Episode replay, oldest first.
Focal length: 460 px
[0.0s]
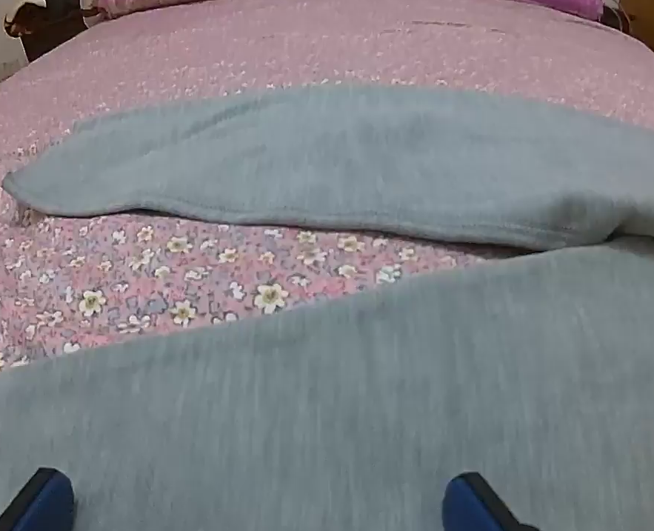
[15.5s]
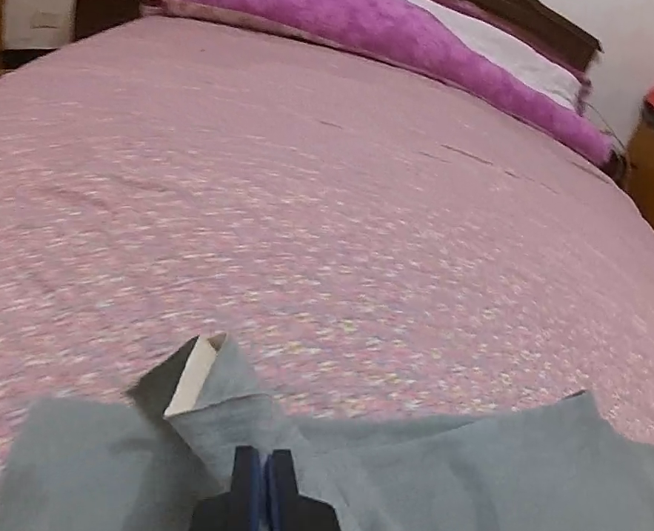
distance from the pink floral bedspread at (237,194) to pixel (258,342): 183mm
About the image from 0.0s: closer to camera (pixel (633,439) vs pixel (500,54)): pixel (633,439)
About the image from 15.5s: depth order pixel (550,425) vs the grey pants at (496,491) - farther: pixel (550,425)
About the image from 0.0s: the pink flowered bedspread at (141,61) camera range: 521mm
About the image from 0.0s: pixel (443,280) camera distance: 155mm
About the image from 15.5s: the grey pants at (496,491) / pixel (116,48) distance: 1021mm
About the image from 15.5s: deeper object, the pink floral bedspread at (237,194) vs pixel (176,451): the pink floral bedspread at (237,194)
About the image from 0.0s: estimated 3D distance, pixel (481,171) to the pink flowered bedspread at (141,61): 484mm
